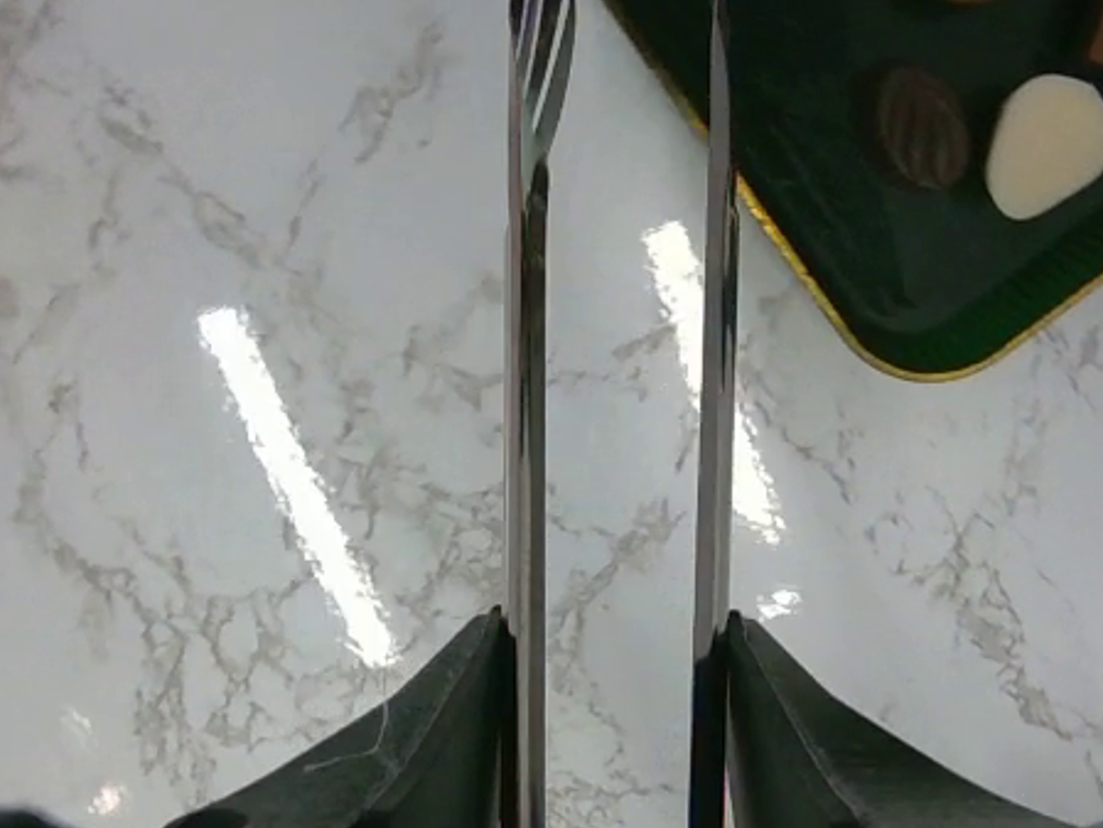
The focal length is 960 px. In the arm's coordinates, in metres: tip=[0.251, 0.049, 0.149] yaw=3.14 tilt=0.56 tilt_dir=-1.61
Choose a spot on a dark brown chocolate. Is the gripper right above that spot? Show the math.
Dark brown chocolate: at (919, 121)
Where the gripper would land: (603, 434)
Offset right in the picture: about 0.080 m
Offset up in the picture: about 0.084 m
Picture right, in the arm's axes = (cos(yaw), sin(yaw)) = (cos(3.14), sin(3.14)) = (-1.000, 0.002)
Picture up, in the arm's axes = (-sin(yaw), cos(yaw)) = (-0.002, -1.000)
Move = offset right * picture right + offset up * picture up = 0.080 * (-1.000, 0.002) + 0.084 * (-0.002, -1.000) = (-0.080, -0.084) m
New position = tip + move = (0.251, 0.049) + (-0.080, -0.084) = (0.171, -0.035) m
Distance to move = sqrt((-0.080)^2 + (-0.084)^2) = 0.116 m
Lined up (within 0.02 m)? 0.116 >= 0.02, so no
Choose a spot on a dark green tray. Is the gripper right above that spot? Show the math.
Dark green tray: at (932, 281)
Where the gripper would land: (603, 434)
Offset right in the picture: about 0.092 m
Offset up in the picture: about 0.043 m
Picture right, in the arm's axes = (cos(yaw), sin(yaw)) = (cos(3.14), sin(3.14)) = (-1.000, 0.002)
Picture up, in the arm's axes = (-sin(yaw), cos(yaw)) = (-0.002, -1.000)
Move = offset right * picture right + offset up * picture up = 0.092 * (-1.000, 0.002) + 0.043 * (-0.002, -1.000) = (-0.092, -0.043) m
New position = tip + move = (0.251, 0.049) + (-0.092, -0.043) = (0.159, 0.006) m
Distance to move = sqrt((-0.092)^2 + (-0.043)^2) = 0.102 m
Lined up (within 0.02 m)? 0.102 >= 0.02, so no
